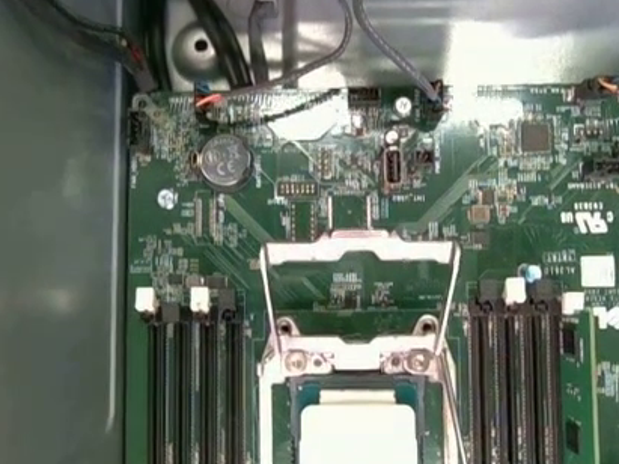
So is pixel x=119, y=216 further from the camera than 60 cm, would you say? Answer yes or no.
No.
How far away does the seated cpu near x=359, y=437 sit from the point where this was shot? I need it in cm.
Approximately 21.9 cm.
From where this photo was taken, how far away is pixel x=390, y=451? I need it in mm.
Approximately 218 mm.
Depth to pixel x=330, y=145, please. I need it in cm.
Approximately 23.9 cm.
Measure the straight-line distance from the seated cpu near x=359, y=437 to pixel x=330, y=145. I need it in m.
Approximately 0.113 m.
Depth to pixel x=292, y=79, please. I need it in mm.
Approximately 227 mm.
